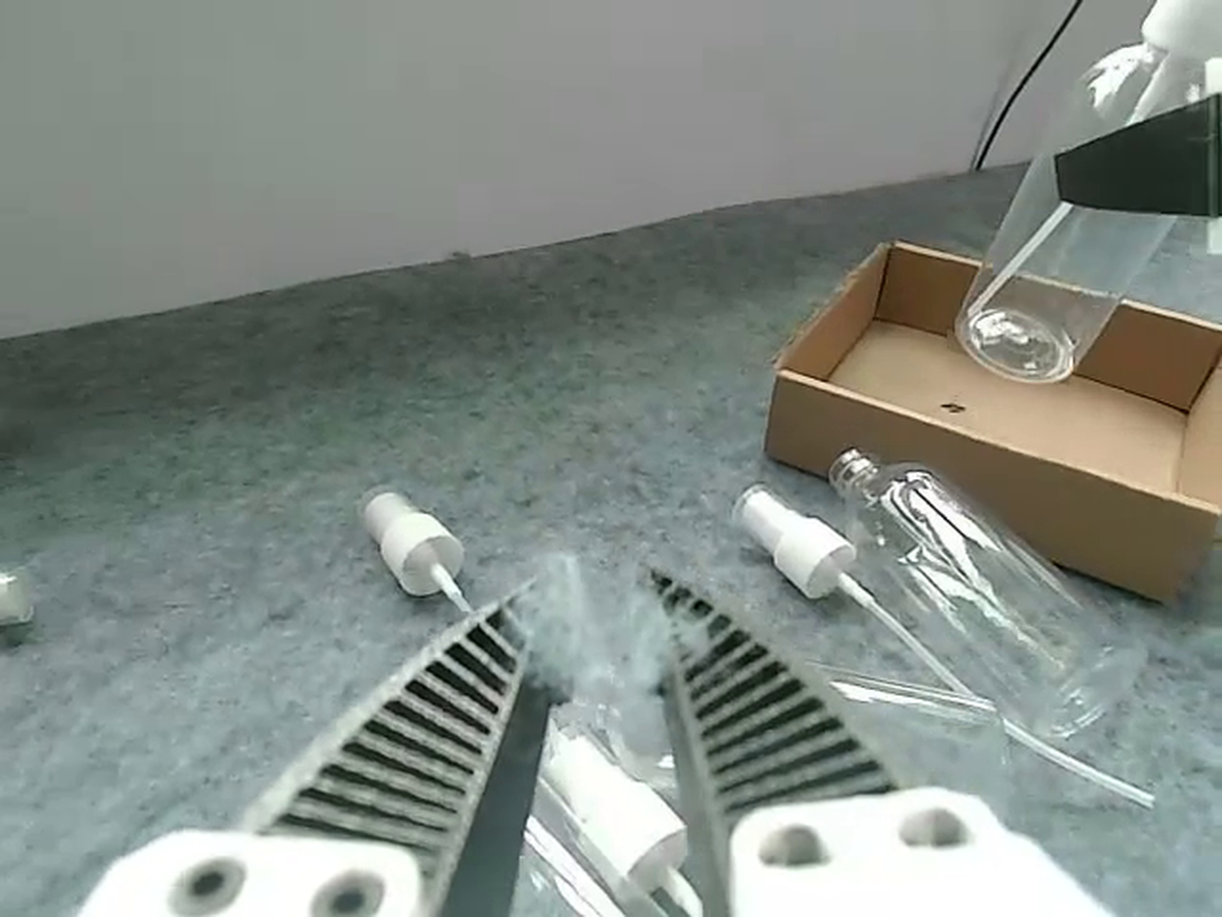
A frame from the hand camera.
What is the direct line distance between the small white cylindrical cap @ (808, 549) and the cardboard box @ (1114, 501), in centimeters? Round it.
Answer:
I get 10 centimeters.
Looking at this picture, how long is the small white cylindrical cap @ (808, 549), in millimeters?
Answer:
Around 46 millimeters, longest side.
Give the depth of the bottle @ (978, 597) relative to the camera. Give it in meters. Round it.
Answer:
About 0.29 meters.
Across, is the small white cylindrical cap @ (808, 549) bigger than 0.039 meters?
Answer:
no
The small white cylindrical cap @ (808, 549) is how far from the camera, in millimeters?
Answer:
It's roughly 284 millimeters from the lens.
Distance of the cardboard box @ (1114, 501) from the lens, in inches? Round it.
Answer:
Around 11 inches.
